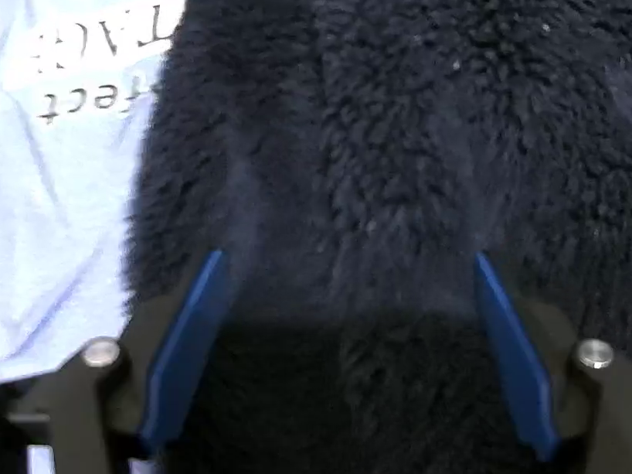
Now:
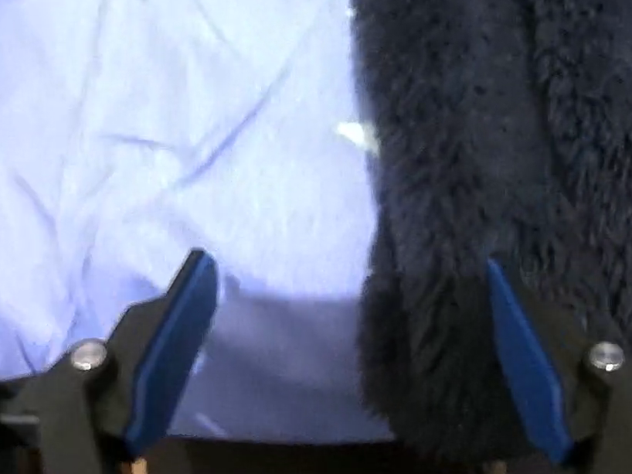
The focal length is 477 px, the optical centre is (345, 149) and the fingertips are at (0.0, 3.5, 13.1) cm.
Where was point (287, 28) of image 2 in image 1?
[111, 189]
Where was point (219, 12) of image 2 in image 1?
[54, 164]
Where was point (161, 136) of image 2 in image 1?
out of view
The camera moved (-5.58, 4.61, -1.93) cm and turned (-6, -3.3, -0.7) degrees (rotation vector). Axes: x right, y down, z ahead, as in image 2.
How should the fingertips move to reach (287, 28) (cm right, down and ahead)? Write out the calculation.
Match in image 1: (111, 189)
Lens distortion: too large to triangulate
Depth by eye ≈ 18.4 cm
Right of the camera = (x - centre x) · depth / focal length = (287 - 345) · 18.4 / 477 = -2.2 cm
Down from the camera = (y - centre y) · depth / focal length = (28 - 149) · 18.4 / 477 = -4.7 cm
Offset = (right, down, depth) - fingertips = (-2.2, -4.7, 18.4) - (0.0, 3.5, 13.1) = (-2.2, -8.2, 5.3) cm
Between the fingers? no
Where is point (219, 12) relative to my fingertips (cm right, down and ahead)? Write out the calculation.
Match in image 1: (54, 164)
Lens distortion: too large to triangulate
Depth by eye ≈ 19.3 cm
Right of the camera ≈ -5.4 cm
Down from the camera ≈ -5.9 cm
Offset = (right, down, depth) - fingertips = (-5.4, -5.9, 19.3) - (0.0, 3.5, 13.1) = (-5.4, -9.4, 6.2) cm
Between the fingers? no
